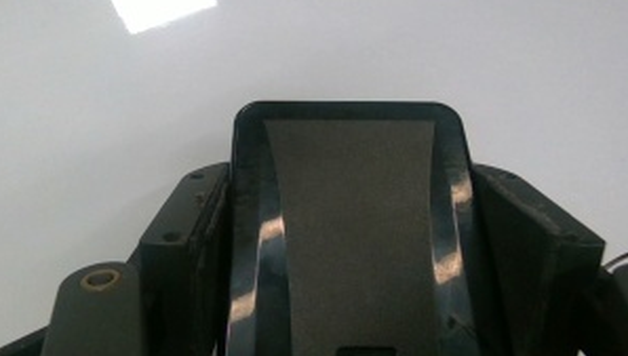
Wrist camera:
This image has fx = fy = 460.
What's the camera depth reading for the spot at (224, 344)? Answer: 0.073 meters
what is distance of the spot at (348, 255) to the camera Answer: 0.081 meters
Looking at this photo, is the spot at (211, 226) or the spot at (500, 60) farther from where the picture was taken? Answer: the spot at (500, 60)
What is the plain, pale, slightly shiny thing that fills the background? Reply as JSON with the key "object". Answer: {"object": "a smooth white or light grey surface"}
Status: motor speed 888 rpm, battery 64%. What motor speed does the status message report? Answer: 888 rpm
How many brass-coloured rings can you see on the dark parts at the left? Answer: There is one brass-coloured ring.
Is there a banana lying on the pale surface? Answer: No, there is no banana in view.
